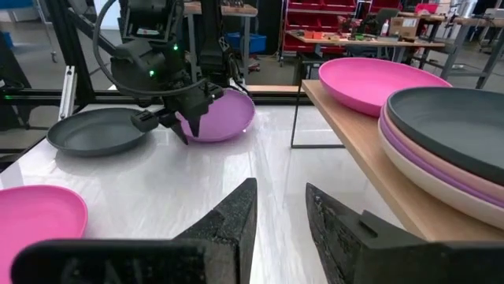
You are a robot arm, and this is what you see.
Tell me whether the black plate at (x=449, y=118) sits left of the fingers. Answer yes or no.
No.
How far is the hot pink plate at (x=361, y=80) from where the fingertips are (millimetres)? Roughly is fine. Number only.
376
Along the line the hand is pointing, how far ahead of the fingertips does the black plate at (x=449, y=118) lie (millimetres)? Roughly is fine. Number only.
155
